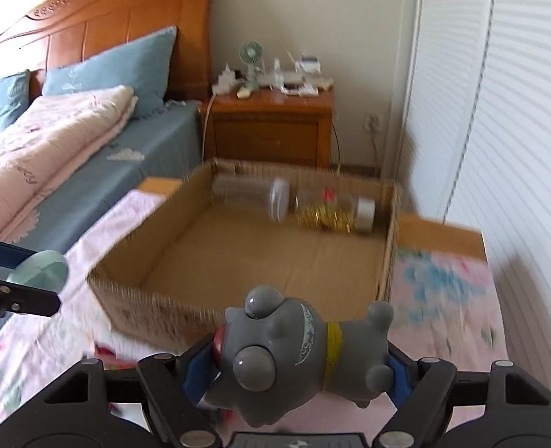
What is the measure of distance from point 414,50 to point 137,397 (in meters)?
1.482

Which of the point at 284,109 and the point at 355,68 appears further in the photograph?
the point at 355,68

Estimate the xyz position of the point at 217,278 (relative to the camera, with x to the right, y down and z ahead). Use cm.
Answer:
(-6.0, 5.6, 34.5)

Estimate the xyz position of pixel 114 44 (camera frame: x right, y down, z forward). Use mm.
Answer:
(-715, -813, 1219)

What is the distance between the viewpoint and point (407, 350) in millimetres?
278

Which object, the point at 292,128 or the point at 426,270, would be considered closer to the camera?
the point at 426,270

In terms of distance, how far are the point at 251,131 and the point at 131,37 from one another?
0.726 meters

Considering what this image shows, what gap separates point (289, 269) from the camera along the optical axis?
0.351m

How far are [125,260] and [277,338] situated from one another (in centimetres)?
25.8

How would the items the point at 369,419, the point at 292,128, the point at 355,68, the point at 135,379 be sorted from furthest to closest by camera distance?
the point at 355,68, the point at 292,128, the point at 369,419, the point at 135,379

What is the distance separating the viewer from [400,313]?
31.4cm

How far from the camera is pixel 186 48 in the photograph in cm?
120.6

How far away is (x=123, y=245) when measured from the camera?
0.309 metres

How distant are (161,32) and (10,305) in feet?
4.397

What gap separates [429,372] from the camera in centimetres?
7.8

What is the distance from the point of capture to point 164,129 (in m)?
1.042

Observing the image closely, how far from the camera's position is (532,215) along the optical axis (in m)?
0.400

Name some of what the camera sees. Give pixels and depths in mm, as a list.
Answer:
- blue case (42, 273): 190 mm
- wooden nightstand (270, 129): 1167 mm
- grey toy animal (295, 355): 102 mm
- bed (84, 152): 896 mm
